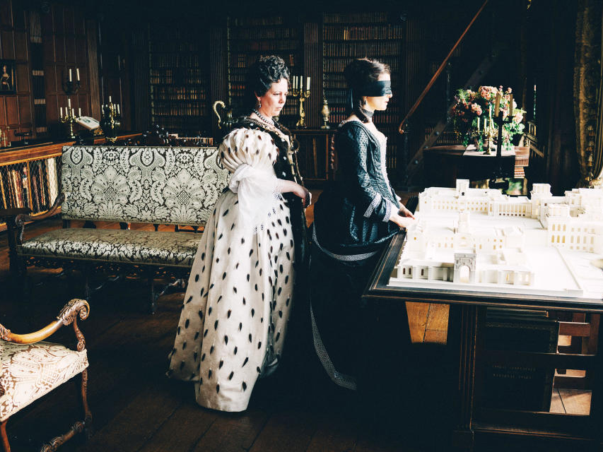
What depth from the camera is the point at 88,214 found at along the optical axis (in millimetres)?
4213

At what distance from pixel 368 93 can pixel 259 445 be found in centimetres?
152

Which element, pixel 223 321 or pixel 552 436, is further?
pixel 223 321

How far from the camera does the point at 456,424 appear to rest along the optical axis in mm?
2120

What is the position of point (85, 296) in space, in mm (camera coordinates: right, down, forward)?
(-1508, 495, 4010)

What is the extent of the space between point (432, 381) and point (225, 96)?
715 cm

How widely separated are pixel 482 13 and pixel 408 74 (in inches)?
48.1

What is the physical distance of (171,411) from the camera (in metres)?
2.53

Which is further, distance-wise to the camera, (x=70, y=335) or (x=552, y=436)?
(x=70, y=335)

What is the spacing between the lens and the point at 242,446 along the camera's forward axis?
226 centimetres

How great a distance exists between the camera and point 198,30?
356 inches

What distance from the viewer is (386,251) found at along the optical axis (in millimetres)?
2252

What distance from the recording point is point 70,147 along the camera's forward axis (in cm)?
423

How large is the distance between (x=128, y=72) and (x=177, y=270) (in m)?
6.71

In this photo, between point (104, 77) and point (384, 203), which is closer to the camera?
point (384, 203)

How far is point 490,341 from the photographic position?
7.67 ft

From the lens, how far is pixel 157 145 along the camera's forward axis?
15.5 ft

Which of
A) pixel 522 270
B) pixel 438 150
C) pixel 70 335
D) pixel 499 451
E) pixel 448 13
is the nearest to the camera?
pixel 522 270

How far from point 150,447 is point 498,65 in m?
7.29

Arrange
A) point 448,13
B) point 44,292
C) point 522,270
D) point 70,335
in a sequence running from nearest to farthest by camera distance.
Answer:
point 522,270 → point 70,335 → point 44,292 → point 448,13

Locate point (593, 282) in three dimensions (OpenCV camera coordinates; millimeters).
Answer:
(937, 180, 1866)

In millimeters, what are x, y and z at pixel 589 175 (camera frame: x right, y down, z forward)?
(1886, -331, 3800)

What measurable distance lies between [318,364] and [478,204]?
3.54ft
